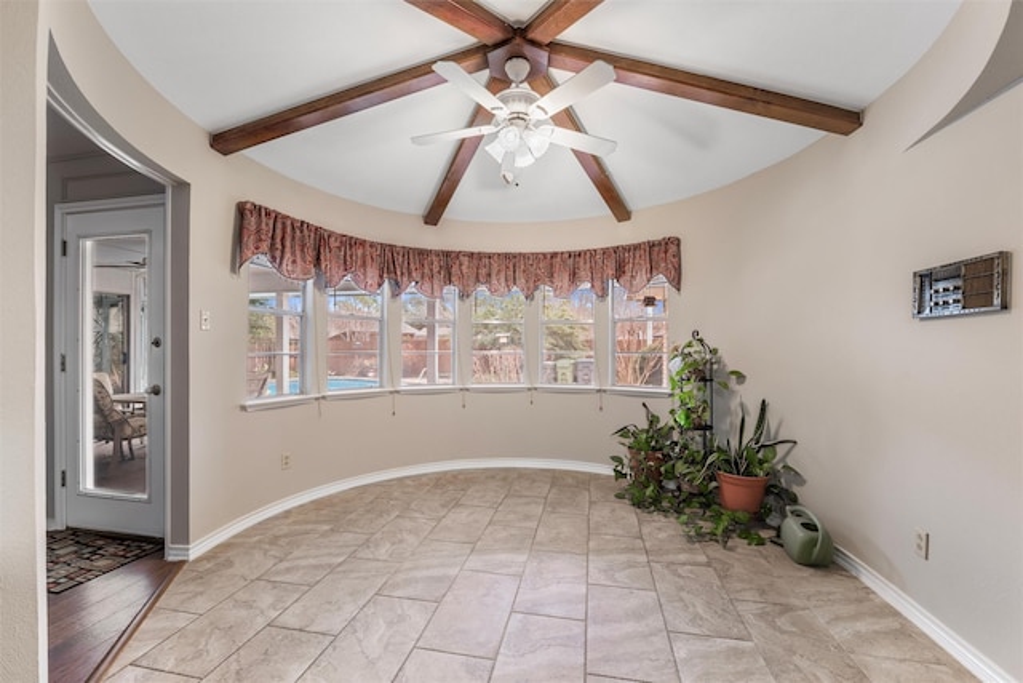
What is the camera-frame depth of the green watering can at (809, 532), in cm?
247.1
